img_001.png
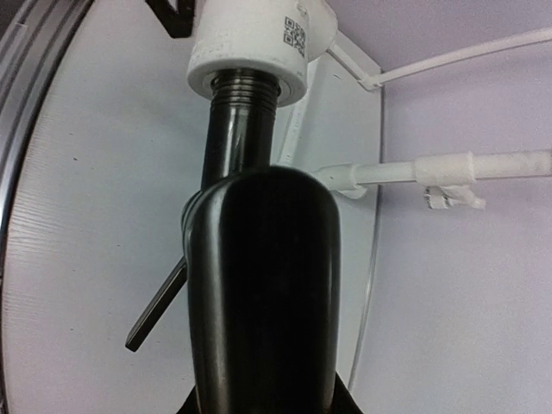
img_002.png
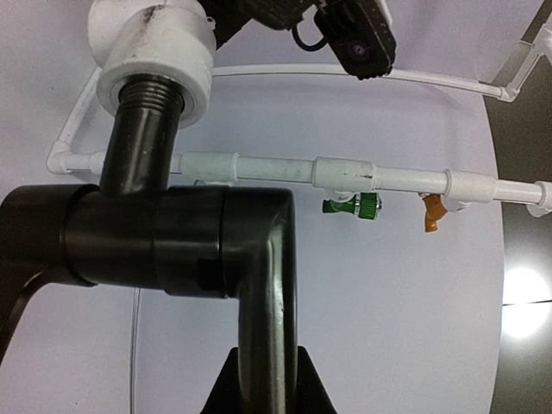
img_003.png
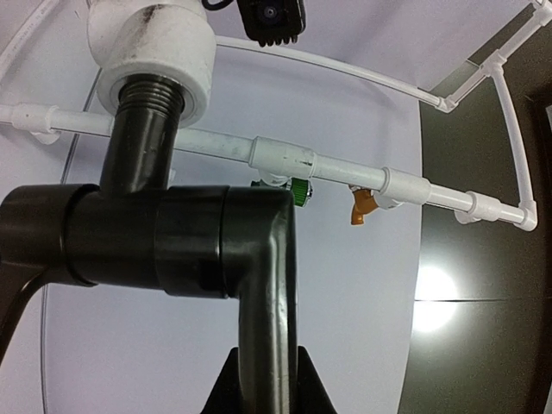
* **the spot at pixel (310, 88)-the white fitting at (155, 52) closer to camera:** white fitting at (155, 52)
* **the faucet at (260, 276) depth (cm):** 5.9
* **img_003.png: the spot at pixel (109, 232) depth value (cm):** 6.3
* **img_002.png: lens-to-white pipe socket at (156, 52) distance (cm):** 7.1
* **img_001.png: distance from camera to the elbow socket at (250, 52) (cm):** 7.0
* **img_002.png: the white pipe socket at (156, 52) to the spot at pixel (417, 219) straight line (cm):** 69.4
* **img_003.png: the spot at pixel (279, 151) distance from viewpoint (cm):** 28.7
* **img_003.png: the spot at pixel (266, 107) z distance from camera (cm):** 72.6
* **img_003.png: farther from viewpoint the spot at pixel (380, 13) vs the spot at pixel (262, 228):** spot at pixel (380, 13)
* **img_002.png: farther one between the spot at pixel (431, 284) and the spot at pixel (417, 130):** spot at pixel (417, 130)
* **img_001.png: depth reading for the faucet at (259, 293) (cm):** 5.2
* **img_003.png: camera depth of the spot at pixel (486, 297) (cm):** 77.2
